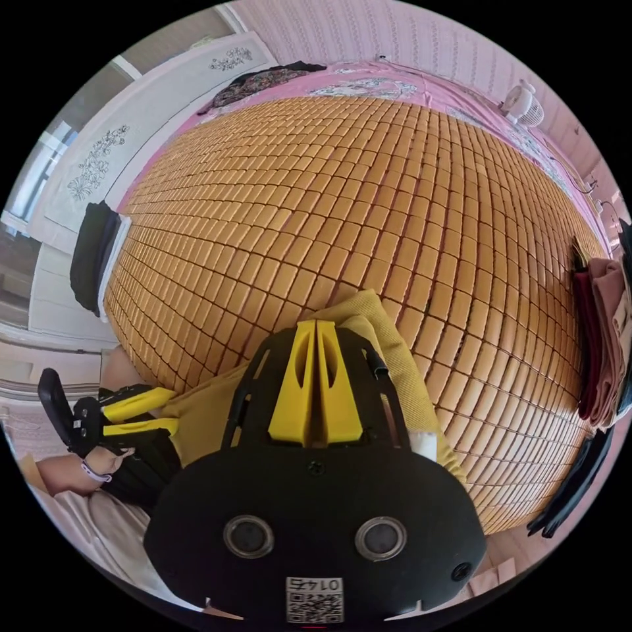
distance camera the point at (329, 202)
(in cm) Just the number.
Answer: 21.6
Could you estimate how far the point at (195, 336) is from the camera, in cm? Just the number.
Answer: 22.5
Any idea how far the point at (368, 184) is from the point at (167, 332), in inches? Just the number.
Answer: 14.9
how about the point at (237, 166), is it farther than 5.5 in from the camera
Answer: Yep
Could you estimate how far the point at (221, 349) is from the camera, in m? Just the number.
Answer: 0.213
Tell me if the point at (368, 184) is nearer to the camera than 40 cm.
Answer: Yep
